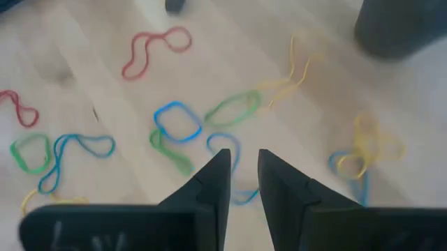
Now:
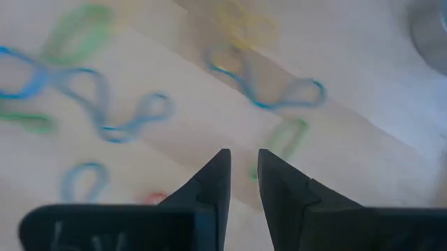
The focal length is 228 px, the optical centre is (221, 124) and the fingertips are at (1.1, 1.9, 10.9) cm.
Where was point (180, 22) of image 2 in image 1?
[315, 124]
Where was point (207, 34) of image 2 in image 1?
[336, 139]
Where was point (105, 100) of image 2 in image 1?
[234, 160]
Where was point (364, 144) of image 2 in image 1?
out of view
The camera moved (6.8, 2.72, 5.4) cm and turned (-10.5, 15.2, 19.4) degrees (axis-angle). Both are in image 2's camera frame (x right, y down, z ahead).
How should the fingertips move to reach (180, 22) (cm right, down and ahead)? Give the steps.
Same point in image 1: (315, 124)
Lens distortion: small
Corrected for the turn = (315, 124) rotated by (10.5, -15.2, -19.4) degrees = (240, 63)
Shift in x = 240 − 180 = 60 px
Pixels from centre = 240 − 221 = 19 px
Depth = (focal length × move right − pixels from centre × move ahead) / shift = (228 × 6.8 − 19 × 5.4) / 60 = (1550.4 − 102.6) / 60 = 1447.8 / 60 = 24.1 cm
Right of the camera = (x − centre x) × depth / focal length = (180 − 221) × 24.1 / 228 = -4.3 cm
Down from the camera = (y − centre y) × depth / focal length = (22 − 124) × 24.1 / 228 = -10.8 cm
From the fingertips = (right, down, depth) − fingertips = (-4.3, -10.8, 24.1) − (1.1, 1.9, 10.9) = (-5.4, -12.7, 13.2) cm
Would the fingertips close on that exact spot? no
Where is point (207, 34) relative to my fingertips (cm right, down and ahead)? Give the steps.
Same point in image 1: (336, 139)
Lens distortion: small
Corrected for the turn = (336, 139) rotated by (10.5, -15.2, -19.4) degrees = (262, 71)
Shift in x = 262 − 207 = 55 px
Pixels from centre = 262 − 221 = 41 px
Depth = (focal length × move right − pixels from centre × move ahead) / shift = (228 × 6.8 − 41 × 5.4) / 55 = (1550.4 − 221.4) / 55 = 1329 / 55 = 24.2 cm
Right of the camera = (x − centre x) × depth / focal length = (207 − 221) × 24.2 / 228 = -1.5 cm
Down from the camera = (y − centre y) × depth / focal length = (34 − 124) × 24.2 / 228 = -9.6 cm
From the fingertips = (right, down, depth) − fingertips = (-1.5, -9.6, 24.2) − (1.1, 1.9, 10.9) = (-2.6, -11.5, 13.3) cm
Would the fingertips close on that exact spot? no
